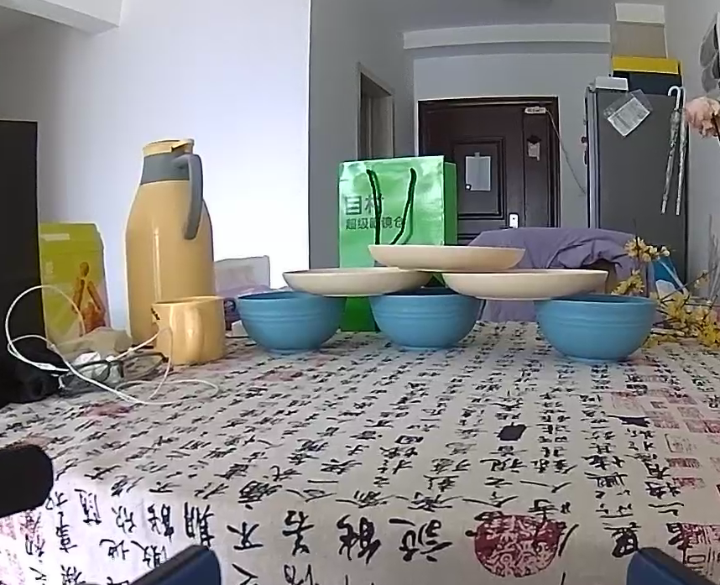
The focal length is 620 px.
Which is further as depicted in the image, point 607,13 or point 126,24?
point 607,13

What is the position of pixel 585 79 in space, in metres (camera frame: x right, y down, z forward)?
(1.764, -1.804, 4.671)

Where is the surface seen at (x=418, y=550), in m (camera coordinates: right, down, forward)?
(0.026, 0.119, 0.272)

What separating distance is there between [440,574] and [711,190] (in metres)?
2.760

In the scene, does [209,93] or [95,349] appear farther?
[209,93]

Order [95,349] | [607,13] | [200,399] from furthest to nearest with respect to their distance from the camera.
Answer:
[607,13] > [95,349] > [200,399]

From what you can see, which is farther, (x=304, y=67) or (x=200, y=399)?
(x=304, y=67)

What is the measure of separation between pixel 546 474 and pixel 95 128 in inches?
153.71

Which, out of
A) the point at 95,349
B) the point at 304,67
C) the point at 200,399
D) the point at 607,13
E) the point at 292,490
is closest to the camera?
the point at 292,490

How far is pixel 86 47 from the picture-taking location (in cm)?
361.3

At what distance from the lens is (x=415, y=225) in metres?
0.923

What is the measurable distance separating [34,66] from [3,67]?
36.9 centimetres

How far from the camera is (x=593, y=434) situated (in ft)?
1.306

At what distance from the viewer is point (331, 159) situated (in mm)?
3524

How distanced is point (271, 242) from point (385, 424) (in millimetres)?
2890

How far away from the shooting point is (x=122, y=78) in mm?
3520

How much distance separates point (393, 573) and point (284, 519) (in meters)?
0.062

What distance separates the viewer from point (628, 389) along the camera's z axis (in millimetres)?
521

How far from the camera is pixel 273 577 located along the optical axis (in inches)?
11.66

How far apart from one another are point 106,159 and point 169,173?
3.064m

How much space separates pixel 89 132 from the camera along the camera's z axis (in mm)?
3621

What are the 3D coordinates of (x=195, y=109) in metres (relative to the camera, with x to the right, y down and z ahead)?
(-0.929, -1.052, 3.353)

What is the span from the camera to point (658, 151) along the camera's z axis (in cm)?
302.3
